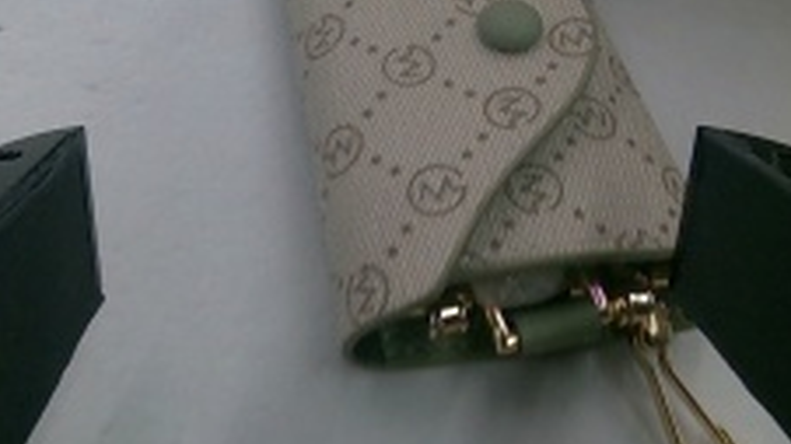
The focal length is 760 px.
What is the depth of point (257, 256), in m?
0.145
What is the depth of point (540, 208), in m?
0.131
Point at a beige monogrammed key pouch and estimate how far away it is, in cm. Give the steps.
Pixel: (442, 117)
Opposite edges: (301, 94), (591, 15)
Size in the image = sqrt((591 - 301)^2 + (94 - 15)^2) = 301 px
Real size: about 5.9 cm
Distance from the camera = focal length * real size / size in the image = 760 * 5.9 / 301 = 14.9 cm
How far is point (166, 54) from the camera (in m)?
0.176
